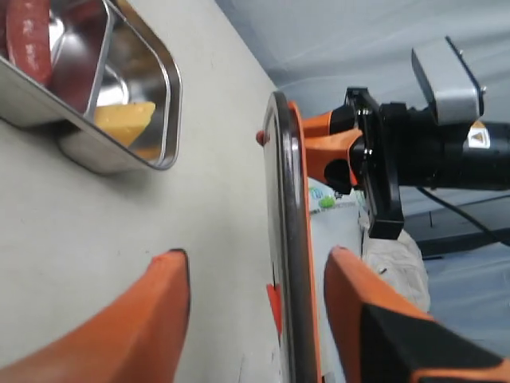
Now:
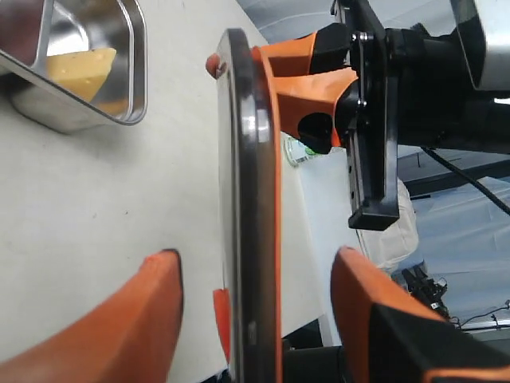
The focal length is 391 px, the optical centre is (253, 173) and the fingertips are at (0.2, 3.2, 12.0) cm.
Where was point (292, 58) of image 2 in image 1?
[316, 127]
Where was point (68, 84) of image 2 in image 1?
[111, 132]
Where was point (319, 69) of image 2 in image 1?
[335, 131]
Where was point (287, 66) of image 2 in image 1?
[313, 132]
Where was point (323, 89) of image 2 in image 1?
[338, 142]
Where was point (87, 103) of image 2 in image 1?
[126, 148]
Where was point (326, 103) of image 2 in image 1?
[341, 151]
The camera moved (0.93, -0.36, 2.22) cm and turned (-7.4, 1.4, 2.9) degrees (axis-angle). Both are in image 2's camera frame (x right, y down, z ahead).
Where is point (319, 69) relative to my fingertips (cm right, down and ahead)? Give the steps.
In image 1: (335, 131)
Lens distortion: small
With the camera's turn undone = (335, 131) rotated by (7.4, -1.4, -2.9) degrees = (323, 75)
Shift in y = 75 - 69 = 6 px, too small to triangulate
Estimated depth ≈ 24.1 cm
Right of the camera = (x - centre x) · depth / focal length = (319 - 253) · 24.1 / 391 = 4.1 cm
Down from the camera = (y - centre y) · depth / focal length = (69 - 173) · 24.1 / 391 = -6.4 cm
Offset = (right, down, depth) - fingertips = (4.1, -6.4, 24.1) - (0.2, 3.2, 12.0) = (3.9, -9.6, 12.1) cm
Between the fingers? no
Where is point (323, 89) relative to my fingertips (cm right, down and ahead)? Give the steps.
In image 1: (338, 142)
Lens distortion: small
With the camera's turn undone = (338, 142) rotated by (7.4, -1.4, -2.9) degrees = (327, 87)
Shift in x = 327 - 323 = 4 px, too small to triangulate
Estimated depth ≈ 21.7 cm
Right of the camera = (x - centre x) · depth / focal length = (323 - 253) · 21.7 / 391 = 3.9 cm
Down from the camera = (y - centre y) · depth / focal length = (89 - 173) · 21.7 / 391 = -4.7 cm
Offset = (right, down, depth) - fingertips = (3.9, -4.7, 21.7) - (0.2, 3.2, 12.0) = (3.7, -7.9, 9.7) cm
Between the fingers? no
